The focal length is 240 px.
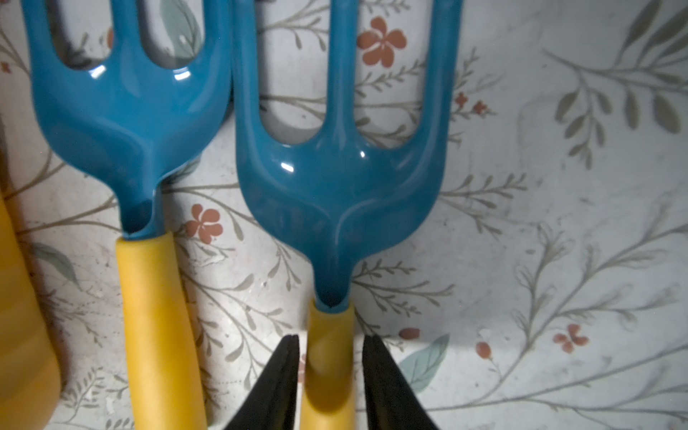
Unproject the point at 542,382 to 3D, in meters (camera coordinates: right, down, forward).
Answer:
(0.089, 0.068, 0.103)

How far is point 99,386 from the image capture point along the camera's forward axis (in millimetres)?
124

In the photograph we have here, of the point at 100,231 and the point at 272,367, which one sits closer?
the point at 272,367

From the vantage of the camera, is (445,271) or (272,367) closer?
(272,367)

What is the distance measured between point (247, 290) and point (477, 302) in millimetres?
97

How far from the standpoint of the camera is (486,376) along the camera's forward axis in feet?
0.34

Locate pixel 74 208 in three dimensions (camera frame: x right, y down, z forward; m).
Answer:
(-0.111, -0.001, 0.103)

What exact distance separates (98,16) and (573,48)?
0.531 feet

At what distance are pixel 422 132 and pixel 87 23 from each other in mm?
125

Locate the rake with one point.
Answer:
(337, 178)

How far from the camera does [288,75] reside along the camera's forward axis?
85mm

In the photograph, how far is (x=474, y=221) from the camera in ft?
0.30

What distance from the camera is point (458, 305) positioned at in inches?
3.90

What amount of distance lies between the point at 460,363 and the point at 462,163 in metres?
0.08

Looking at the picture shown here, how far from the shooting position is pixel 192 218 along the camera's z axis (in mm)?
100

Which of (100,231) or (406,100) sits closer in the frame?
(406,100)

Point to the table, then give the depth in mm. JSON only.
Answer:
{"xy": [558, 242], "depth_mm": 91}

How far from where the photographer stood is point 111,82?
0.09 metres

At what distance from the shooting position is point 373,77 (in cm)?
8.3
